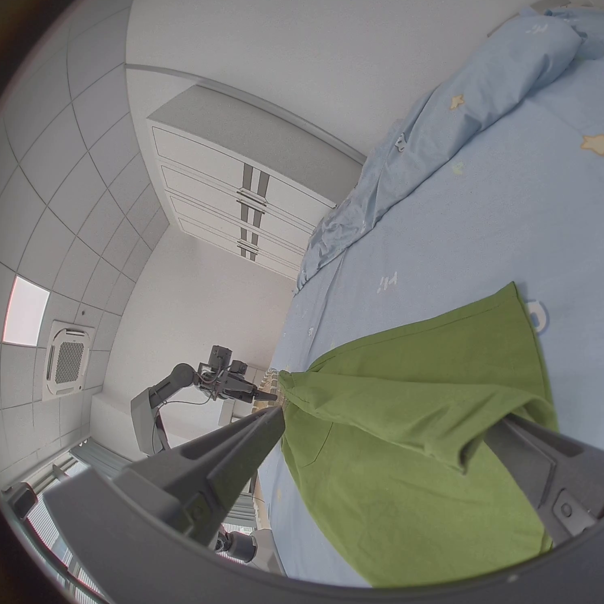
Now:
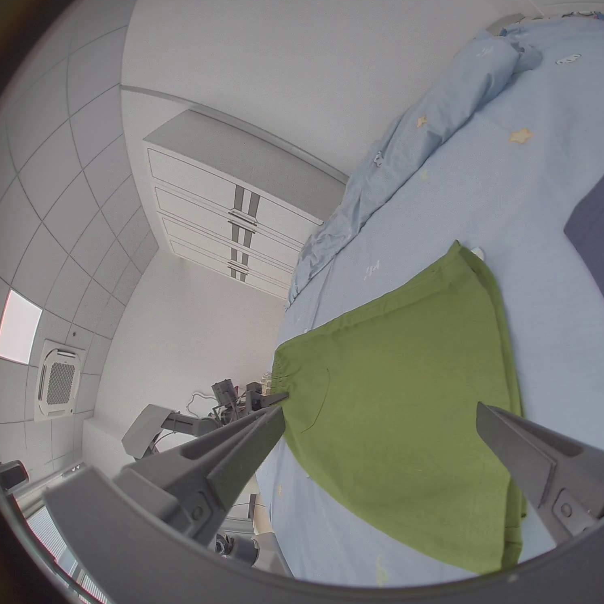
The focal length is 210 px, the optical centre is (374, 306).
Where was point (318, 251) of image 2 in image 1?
[328, 241]
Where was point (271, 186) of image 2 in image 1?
[282, 165]
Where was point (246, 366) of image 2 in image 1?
[254, 345]
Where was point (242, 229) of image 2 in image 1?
[252, 208]
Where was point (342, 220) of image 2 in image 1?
[355, 210]
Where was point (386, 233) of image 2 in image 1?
[407, 238]
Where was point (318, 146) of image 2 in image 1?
[334, 123]
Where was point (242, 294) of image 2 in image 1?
[253, 273]
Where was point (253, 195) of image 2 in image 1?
[262, 174]
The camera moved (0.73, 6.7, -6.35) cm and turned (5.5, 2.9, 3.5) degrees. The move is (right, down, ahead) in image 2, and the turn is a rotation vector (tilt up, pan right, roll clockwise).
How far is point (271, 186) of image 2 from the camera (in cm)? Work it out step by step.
Same point in image 1: (282, 165)
Lens distortion: too large to triangulate
Depth ≈ 119.7 cm
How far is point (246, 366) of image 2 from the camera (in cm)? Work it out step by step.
Same point in image 1: (254, 345)
Lens distortion: too large to triangulate
Depth ≈ 269.7 cm
